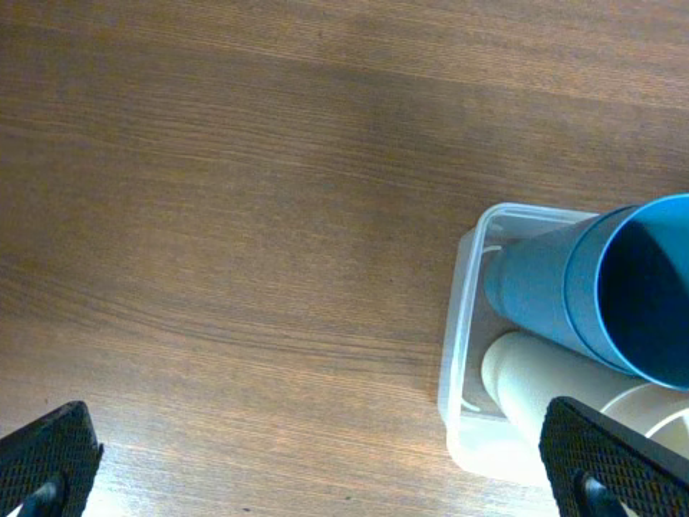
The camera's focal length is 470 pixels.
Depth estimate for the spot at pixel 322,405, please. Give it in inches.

16.2 inches

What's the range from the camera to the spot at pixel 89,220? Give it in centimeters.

41.8 centimeters

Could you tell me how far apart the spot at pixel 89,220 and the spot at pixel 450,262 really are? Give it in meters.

0.331 meters

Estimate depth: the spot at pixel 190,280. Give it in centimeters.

41.7 centimeters

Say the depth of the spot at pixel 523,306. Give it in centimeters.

30.7 centimeters

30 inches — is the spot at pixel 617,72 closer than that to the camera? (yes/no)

Yes

